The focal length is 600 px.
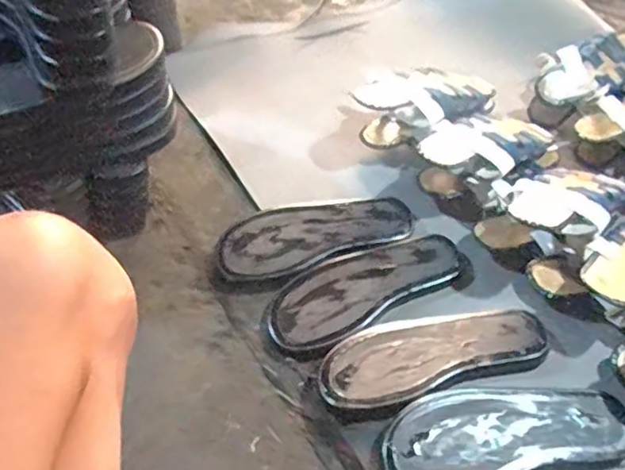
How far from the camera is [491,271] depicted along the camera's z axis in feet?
2.50

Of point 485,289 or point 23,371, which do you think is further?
point 485,289

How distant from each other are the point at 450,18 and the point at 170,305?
69.8cm

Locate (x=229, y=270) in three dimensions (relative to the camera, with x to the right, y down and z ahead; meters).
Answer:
(-0.100, 0.043, 0.729)

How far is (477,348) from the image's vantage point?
0.66m

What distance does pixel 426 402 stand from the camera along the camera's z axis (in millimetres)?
618

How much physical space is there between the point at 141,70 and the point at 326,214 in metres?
0.29

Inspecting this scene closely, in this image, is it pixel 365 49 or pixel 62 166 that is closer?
pixel 62 166

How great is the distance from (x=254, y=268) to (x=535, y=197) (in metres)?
0.34

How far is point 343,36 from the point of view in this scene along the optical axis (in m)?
1.04

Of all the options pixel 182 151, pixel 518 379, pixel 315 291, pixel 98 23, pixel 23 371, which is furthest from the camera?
pixel 182 151

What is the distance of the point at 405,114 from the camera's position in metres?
0.88

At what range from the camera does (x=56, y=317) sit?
1.128ft

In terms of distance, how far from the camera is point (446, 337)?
2.222 ft

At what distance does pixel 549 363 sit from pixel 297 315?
284 mm

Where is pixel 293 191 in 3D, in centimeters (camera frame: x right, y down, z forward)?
(-2.6, -6.0, 84.4)

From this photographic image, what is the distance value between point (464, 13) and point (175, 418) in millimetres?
807

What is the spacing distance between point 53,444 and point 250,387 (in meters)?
0.32

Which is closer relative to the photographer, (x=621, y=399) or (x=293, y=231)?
(x=621, y=399)

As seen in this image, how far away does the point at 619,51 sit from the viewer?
3.081ft

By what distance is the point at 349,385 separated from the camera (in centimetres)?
63.7

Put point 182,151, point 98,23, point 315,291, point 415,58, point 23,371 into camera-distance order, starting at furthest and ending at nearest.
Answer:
point 415,58 → point 182,151 → point 315,291 → point 98,23 → point 23,371

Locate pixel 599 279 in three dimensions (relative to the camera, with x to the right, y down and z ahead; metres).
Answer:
(0.314, 0.048, 0.661)
